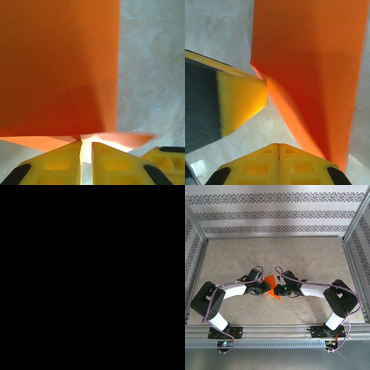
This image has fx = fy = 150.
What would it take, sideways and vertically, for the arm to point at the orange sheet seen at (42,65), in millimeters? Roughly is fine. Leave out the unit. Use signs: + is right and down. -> [-26, -48]
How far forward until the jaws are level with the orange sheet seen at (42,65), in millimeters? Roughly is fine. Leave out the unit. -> 16
